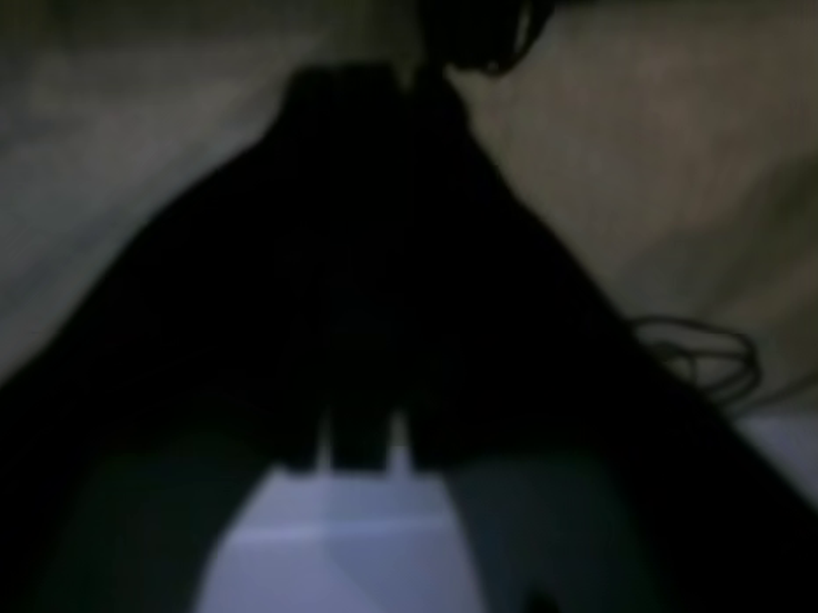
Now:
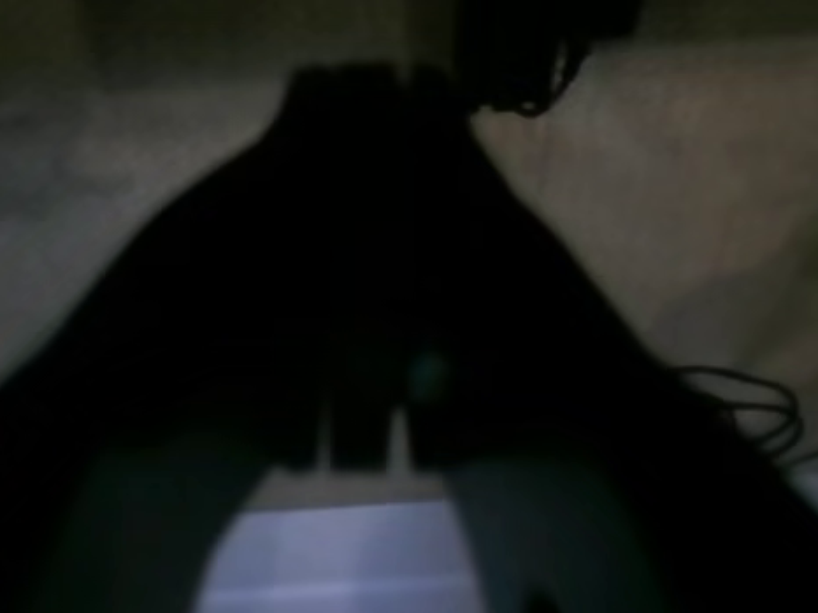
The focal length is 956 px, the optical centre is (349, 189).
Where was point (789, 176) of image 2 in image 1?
[748, 132]
